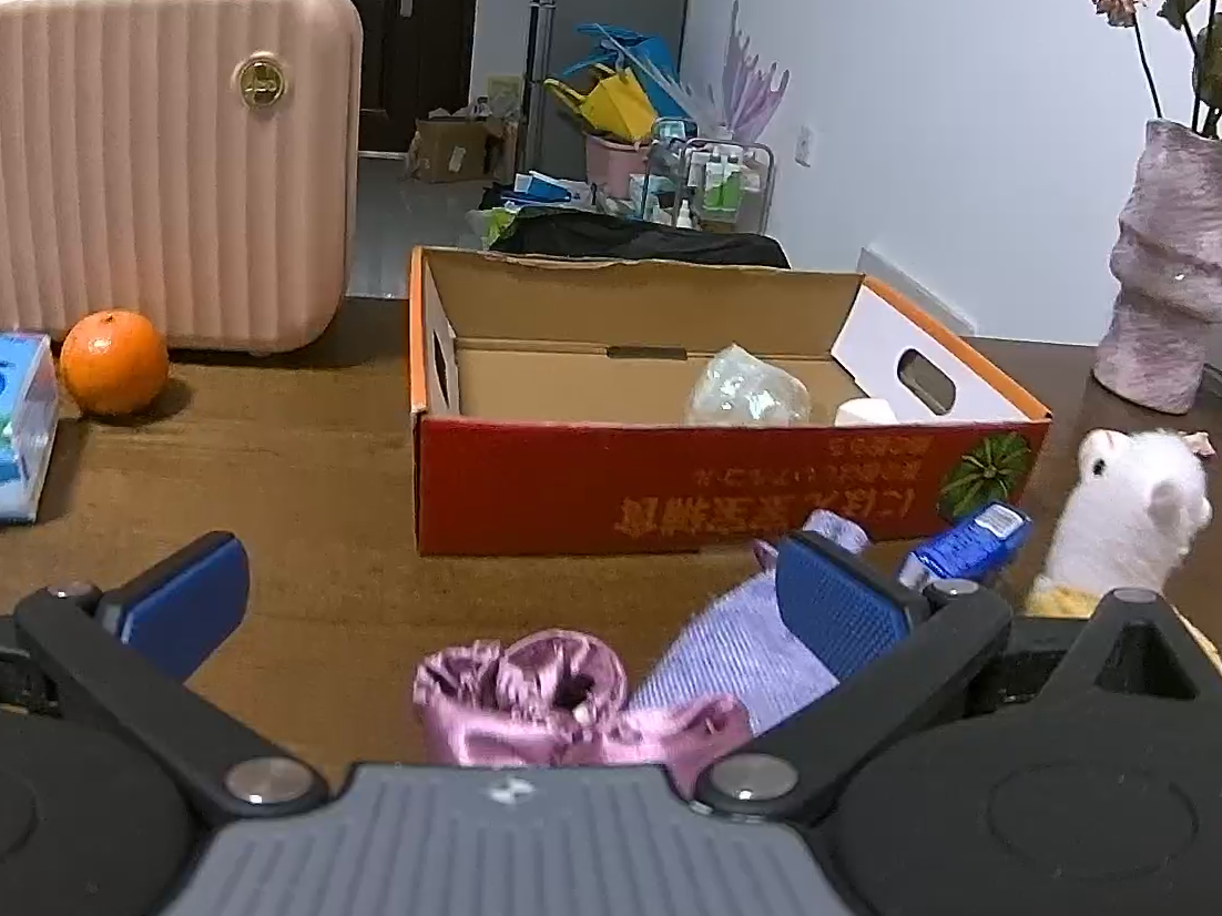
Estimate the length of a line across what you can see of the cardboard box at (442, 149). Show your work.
Actual size ≈ 39.2 cm
Opposite edges: (410, 149), (486, 149)
Apparent size = 486 − 410 = 76 px
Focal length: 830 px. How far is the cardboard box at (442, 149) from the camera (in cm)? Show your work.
Distance from the camera = focal length × actual size ÷ apparent size = 830 × 39.2 ÷ 76 = 428.1 cm
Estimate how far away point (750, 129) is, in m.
2.211
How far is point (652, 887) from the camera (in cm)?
4.7
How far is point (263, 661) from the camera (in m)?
0.283
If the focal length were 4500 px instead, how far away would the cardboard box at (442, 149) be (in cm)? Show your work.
Distance from the camera = focal length × actual size ÷ apparent size = 4500 × 39.2 ÷ 76 = 2321.1 cm
